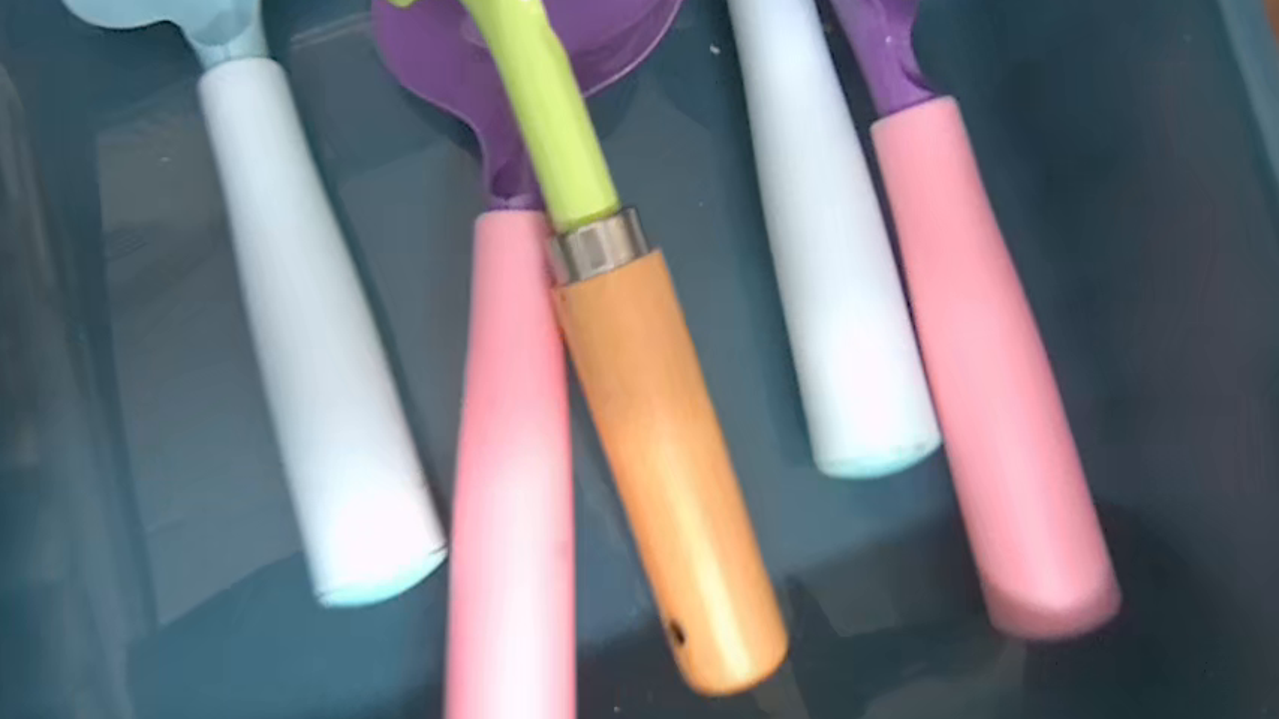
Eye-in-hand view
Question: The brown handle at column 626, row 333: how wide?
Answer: Roughly 0.020 m.

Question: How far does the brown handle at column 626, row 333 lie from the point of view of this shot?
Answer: Roughly 0.176 m.

